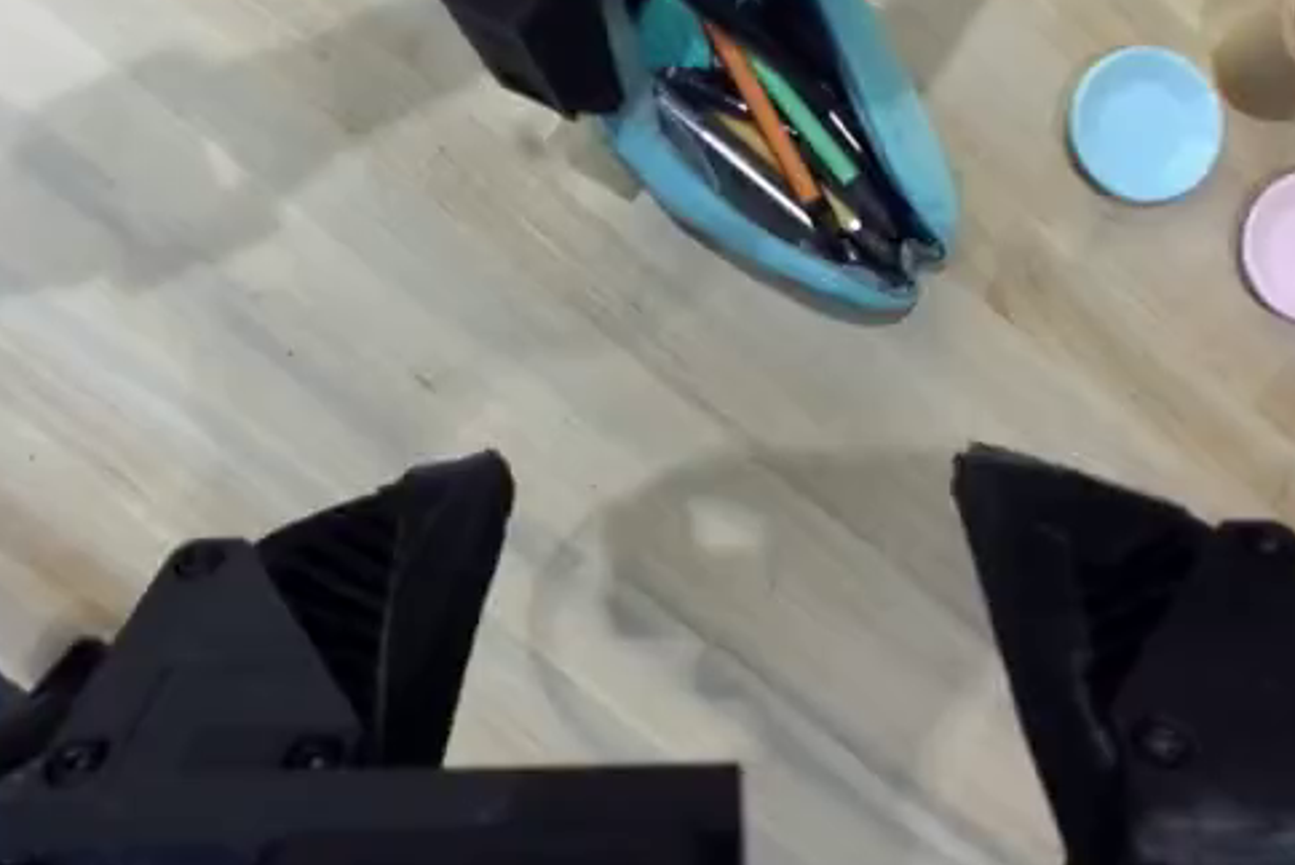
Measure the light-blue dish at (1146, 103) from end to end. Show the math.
Actual span ≈ 8.0 cm
Edge pixels: (1146, 46), (1146, 202)
Span in the image = 202 - 46 = 156 px
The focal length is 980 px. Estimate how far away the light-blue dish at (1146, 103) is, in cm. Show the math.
Distance = focal length × actual span / span in the image = 980 × 8.0 / 156 = 50.3 cm
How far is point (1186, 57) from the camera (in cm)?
51.4
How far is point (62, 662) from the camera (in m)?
0.479
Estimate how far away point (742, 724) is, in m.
0.500
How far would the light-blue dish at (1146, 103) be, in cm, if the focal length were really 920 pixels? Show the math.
Distance = focal length × actual span / span in the image = 920 × 8.0 / 156 = 47.2 cm
